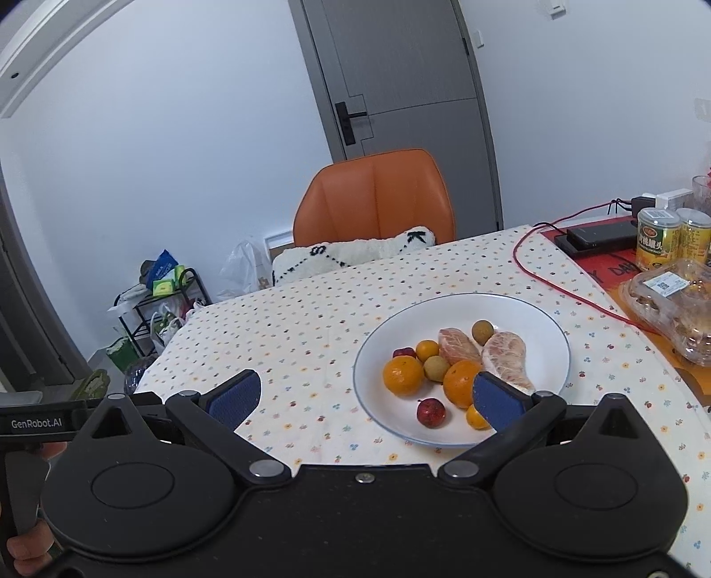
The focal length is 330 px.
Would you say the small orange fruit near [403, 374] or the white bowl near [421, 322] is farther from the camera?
The white bowl, it's more distant.
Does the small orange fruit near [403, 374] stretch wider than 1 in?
yes
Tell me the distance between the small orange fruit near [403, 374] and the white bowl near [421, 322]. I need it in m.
Approximately 0.092 m.
